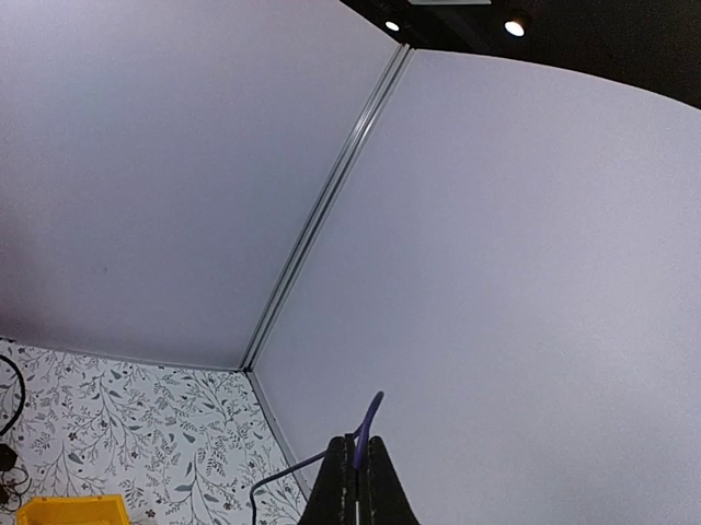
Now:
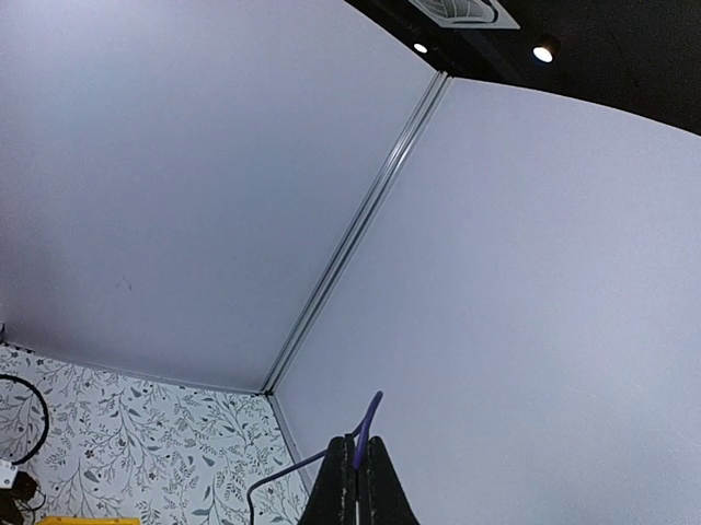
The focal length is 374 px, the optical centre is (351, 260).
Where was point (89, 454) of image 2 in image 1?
[72, 436]
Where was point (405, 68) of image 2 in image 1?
[367, 41]
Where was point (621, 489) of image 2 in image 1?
[593, 446]
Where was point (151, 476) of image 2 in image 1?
[133, 455]
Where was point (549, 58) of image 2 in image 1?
[520, 32]
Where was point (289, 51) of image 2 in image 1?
[251, 30]
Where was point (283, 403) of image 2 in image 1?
[262, 379]
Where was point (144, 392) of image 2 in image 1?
[123, 373]
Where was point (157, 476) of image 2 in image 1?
[139, 454]
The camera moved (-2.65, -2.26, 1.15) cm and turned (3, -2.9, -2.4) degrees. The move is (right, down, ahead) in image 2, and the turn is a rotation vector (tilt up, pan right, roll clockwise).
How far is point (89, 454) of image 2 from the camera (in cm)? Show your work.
Same point in image 1: (72, 436)
Lens distortion: too large to triangulate
Estimated depth ≈ 50.3 cm
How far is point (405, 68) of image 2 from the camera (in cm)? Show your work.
Same point in image 1: (367, 41)
Lens distortion: too large to triangulate
Estimated depth ≈ 74.9 cm
